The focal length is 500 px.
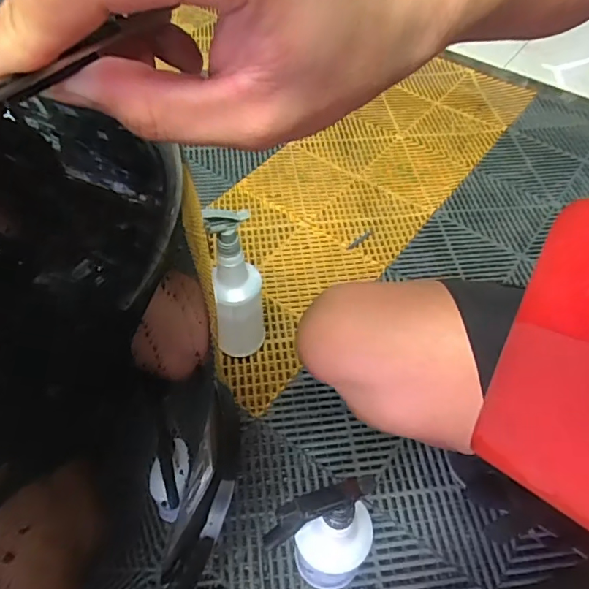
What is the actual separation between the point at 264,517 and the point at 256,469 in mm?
69

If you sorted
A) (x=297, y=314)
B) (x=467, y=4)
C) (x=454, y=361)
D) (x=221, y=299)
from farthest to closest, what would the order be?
(x=297, y=314), (x=221, y=299), (x=454, y=361), (x=467, y=4)

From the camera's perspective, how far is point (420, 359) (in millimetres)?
460

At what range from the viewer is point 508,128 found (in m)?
1.23

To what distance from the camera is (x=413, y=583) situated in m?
0.64

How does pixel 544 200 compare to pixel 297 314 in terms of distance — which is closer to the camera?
pixel 297 314

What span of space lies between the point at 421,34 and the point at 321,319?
0.34 meters

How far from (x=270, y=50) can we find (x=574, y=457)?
13.2 centimetres

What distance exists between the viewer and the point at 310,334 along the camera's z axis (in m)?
0.50

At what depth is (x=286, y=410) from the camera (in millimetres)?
783

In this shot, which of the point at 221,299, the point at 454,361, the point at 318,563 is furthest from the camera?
the point at 221,299

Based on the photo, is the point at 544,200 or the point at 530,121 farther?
the point at 530,121

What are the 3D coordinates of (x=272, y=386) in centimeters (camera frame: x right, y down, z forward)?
(-3.5, 15.1, 80.8)

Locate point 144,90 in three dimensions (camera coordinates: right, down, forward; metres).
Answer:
(-0.046, -0.062, 0.151)

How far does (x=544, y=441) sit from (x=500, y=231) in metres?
0.99

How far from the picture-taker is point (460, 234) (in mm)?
1024

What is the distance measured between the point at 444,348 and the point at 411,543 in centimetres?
35.8

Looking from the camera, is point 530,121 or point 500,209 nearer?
point 500,209

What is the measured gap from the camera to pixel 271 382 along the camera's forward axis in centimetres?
81.2

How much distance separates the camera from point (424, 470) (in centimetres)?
72.2

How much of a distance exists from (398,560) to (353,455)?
0.483 ft

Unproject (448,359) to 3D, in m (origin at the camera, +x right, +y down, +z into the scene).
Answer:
(0.140, 0.060, 0.452)

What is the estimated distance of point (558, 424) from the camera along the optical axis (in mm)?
121
